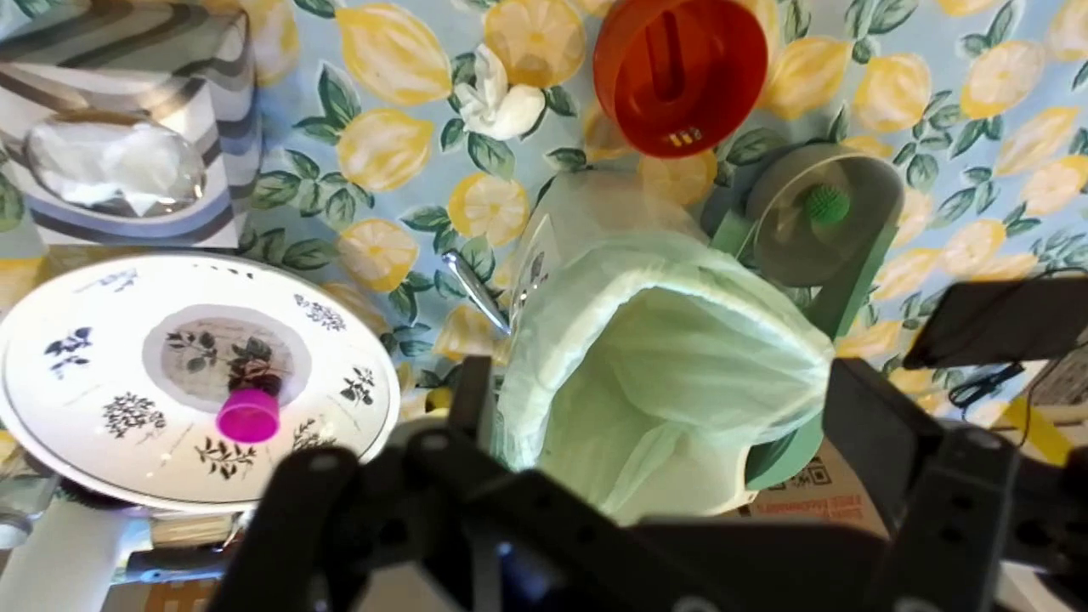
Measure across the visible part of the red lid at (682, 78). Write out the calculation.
Actual size ≈ 12.8 cm
Edges: (594, 78), (764, 78)
Apparent size = 764 - 594 = 170 px
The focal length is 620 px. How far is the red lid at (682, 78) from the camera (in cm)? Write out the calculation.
Depth = focal length * actual size / apparent size = 620 * 12.8 / 170 = 46.7 cm
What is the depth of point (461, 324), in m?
0.646
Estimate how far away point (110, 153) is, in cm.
34.9
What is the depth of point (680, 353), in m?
0.534
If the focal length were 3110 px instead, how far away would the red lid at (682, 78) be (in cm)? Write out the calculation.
Depth = focal length * actual size / apparent size = 3110 * 12.8 / 170 = 234.2 cm
